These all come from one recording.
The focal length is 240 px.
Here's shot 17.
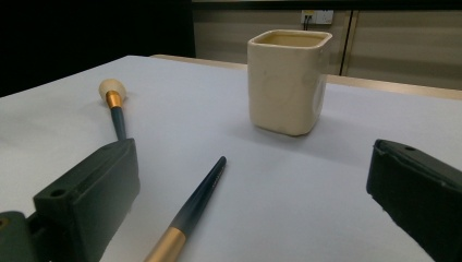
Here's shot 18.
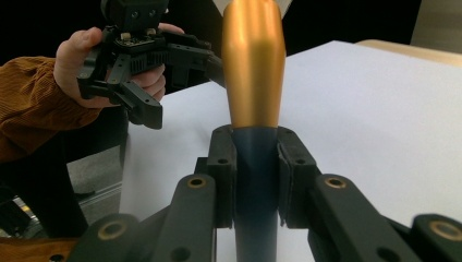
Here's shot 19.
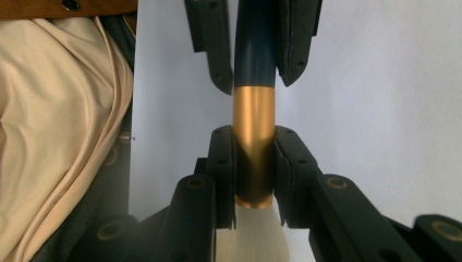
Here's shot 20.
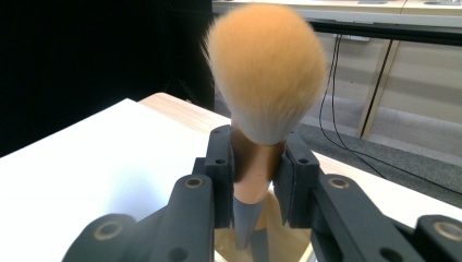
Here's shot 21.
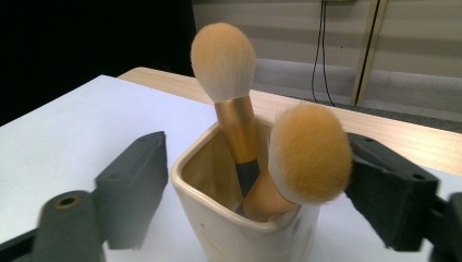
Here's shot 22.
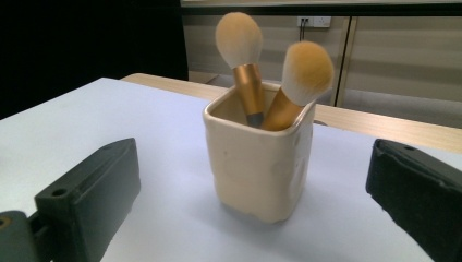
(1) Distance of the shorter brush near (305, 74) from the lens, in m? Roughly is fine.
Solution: about 0.13 m
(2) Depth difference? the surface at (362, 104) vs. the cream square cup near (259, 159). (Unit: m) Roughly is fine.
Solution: about 1.23 m
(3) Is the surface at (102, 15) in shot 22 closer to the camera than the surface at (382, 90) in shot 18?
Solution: no
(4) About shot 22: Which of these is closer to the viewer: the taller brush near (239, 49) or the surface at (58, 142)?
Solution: the taller brush near (239, 49)
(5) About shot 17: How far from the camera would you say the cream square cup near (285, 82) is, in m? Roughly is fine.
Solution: about 0.25 m
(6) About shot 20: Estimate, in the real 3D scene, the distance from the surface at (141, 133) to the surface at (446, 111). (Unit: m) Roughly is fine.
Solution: about 1.37 m
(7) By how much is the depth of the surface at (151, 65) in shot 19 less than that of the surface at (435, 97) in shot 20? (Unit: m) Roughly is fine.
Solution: 0.94 m
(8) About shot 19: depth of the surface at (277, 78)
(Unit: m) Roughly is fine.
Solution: about 0.16 m
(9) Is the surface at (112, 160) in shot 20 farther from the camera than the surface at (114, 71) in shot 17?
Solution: no
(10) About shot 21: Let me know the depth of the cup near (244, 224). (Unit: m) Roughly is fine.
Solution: about 0.12 m
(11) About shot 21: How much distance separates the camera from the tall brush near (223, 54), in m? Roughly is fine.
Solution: about 0.15 m
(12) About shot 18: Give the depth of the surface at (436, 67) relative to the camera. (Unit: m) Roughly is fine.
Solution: about 0.36 m
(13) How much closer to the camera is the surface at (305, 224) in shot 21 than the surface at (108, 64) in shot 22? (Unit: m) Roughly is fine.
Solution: 1.15 m
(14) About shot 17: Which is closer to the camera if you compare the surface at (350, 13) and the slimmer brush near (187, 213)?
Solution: the slimmer brush near (187, 213)
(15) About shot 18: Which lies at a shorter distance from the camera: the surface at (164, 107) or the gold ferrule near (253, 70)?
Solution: the gold ferrule near (253, 70)
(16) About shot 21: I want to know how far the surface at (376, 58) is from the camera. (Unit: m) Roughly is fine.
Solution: about 1.20 m
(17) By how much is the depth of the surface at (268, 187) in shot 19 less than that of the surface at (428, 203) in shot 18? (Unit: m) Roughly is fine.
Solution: 0.10 m
